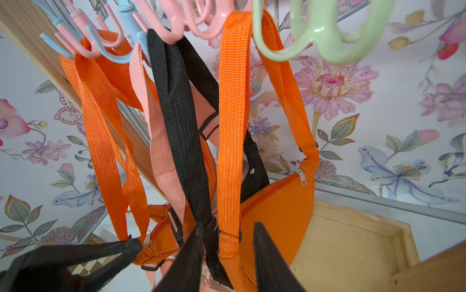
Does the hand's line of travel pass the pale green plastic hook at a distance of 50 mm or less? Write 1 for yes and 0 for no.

0

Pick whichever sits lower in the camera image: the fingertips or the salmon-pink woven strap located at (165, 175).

the fingertips

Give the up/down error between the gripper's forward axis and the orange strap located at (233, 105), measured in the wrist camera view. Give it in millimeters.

up: 53

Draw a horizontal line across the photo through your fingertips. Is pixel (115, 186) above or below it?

above

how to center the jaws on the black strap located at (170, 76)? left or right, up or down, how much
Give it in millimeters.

left: 52; up: 70

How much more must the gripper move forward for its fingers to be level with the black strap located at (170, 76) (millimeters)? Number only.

90

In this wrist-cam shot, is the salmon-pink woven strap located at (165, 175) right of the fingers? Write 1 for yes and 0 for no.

0

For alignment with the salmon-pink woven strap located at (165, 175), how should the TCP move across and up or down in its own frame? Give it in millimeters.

left: 82; down: 46

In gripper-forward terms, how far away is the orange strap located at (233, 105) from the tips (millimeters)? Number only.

62

